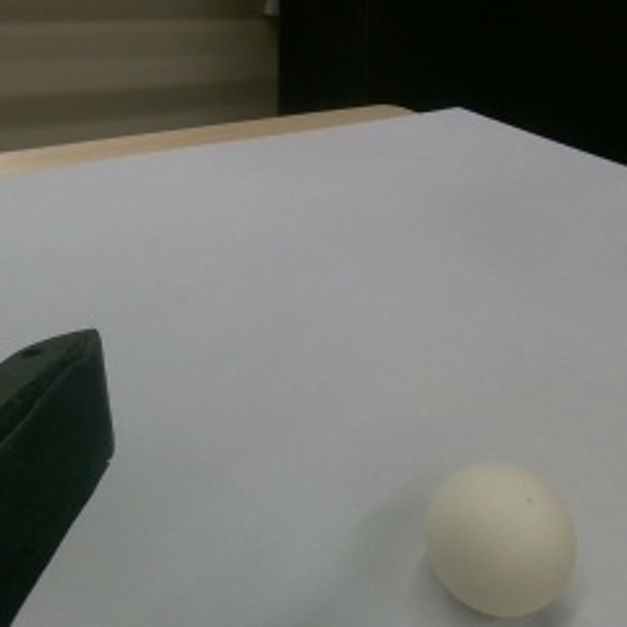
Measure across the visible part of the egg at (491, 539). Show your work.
Actual size: about 3.8 cm
Edge pixels: (427, 539), (576, 539)
Apparent size = 576 - 427 = 149 px
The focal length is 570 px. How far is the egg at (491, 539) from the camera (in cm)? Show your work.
Depth = focal length * actual size / apparent size = 570 * 3.8 / 149 = 14.5 cm
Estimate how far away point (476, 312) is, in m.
0.292
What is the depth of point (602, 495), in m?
0.201
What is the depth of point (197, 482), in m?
0.187
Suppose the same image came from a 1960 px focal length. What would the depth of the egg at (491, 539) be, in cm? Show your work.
Depth = focal length * actual size / apparent size = 1960 * 3.8 / 149 = 50.0 cm
